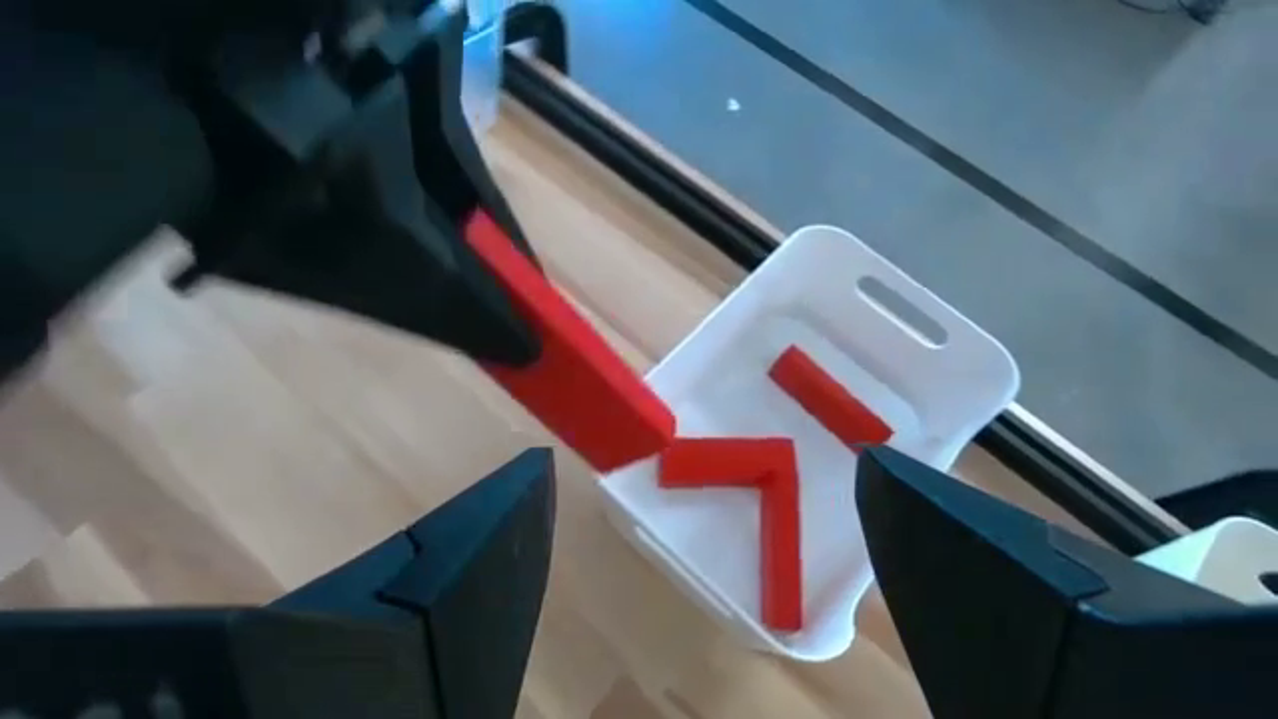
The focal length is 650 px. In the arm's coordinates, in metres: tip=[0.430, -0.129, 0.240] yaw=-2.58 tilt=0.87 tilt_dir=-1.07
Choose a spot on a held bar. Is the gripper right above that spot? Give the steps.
Held bar: pixel (570, 370)
Where the gripper would land: (636, 639)
Error right in the image ≈ -0.028 m
Error up in the image ≈ 0.039 m
Image right, in the arm's axes = (cos(yaw), sin(yaw)) = (cos(-2.58), sin(-2.58)) = (-0.846, -0.533)
Image up, in the arm's axes = (-sin(yaw), cos(yaw)) = (0.533, -0.846)
Move = error right × image right + error up × image up = -0.028 × (-0.846, -0.533) + 0.039 × (0.533, -0.846) = (0.044, -0.018) m
Goal = tip + move = (0.430, -0.129) + (0.044, -0.018) = (0.474, -0.147) m
Distance to move = √(0.044² + (-0.018)²) = 0.048 m
Lined up (within 0.02 m)? 0.048 ≥ 0.02, so no
